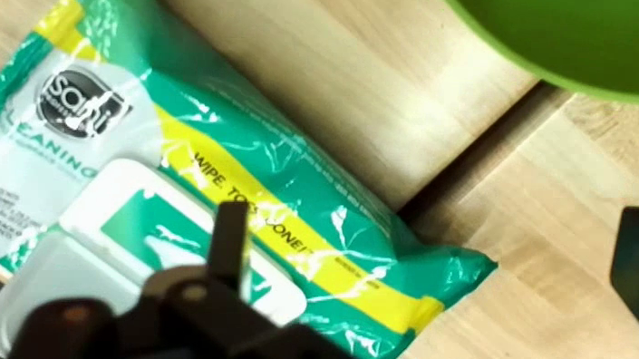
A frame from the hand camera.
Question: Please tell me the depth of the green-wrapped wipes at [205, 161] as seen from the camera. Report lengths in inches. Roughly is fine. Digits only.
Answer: 11

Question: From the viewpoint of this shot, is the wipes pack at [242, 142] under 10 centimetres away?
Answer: No.

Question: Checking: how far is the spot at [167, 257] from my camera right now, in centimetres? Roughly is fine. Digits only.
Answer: 30

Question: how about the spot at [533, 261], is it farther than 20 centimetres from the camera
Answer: Yes.

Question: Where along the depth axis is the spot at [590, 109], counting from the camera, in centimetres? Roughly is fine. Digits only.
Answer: 31

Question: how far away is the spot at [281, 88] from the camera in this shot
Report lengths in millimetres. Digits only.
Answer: 311

